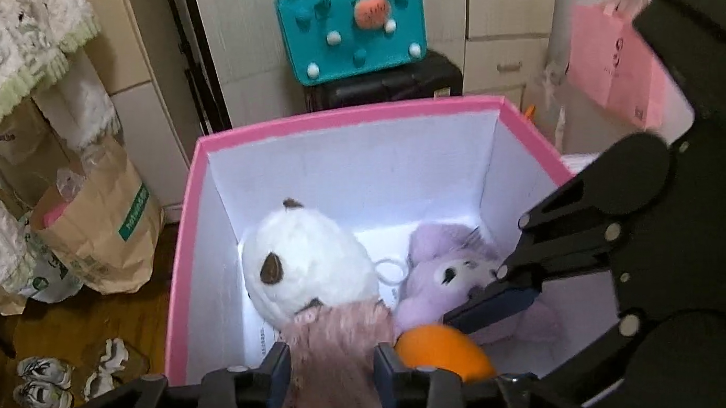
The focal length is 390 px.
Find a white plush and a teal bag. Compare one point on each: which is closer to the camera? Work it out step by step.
White plush: at (308, 267), depth ≈ 21.1 cm
Teal bag: at (350, 37), depth ≈ 70.0 cm
Comparison: 21.1 < 70.0
Closer to the camera: white plush
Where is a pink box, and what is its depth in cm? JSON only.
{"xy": [350, 118], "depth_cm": 23.3}
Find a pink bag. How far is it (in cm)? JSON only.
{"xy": [616, 68], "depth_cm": 69.6}
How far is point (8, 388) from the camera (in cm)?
92.0
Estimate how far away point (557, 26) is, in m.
0.927
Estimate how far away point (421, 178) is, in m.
0.273
